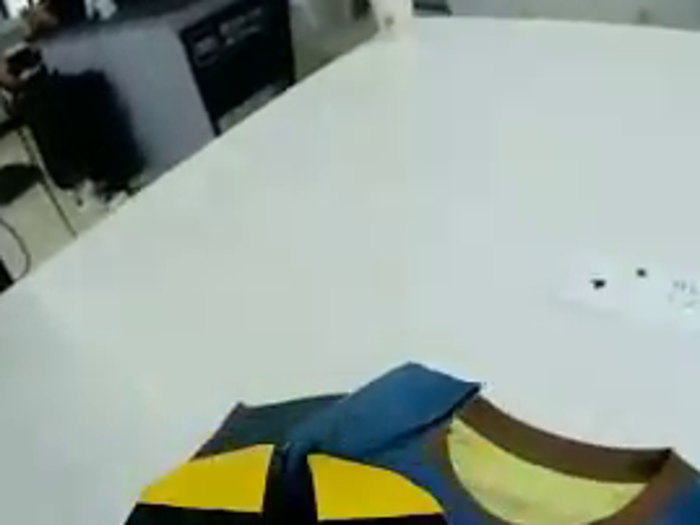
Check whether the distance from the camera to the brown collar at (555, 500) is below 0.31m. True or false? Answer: true
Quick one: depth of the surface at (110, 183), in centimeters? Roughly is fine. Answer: 240
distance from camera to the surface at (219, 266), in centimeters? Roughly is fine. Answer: 44
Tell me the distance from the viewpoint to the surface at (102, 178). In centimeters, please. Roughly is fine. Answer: 246
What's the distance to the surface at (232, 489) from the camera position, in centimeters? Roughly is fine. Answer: 9
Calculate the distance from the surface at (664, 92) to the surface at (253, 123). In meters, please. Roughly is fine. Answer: 0.51
